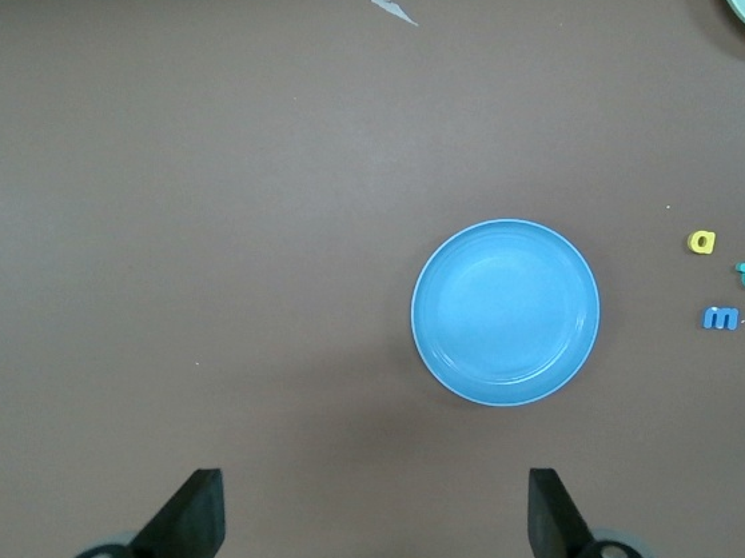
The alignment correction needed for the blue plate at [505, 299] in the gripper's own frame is 4.4in to the right and 0.5in up.
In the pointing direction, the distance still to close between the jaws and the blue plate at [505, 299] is 15.5in.
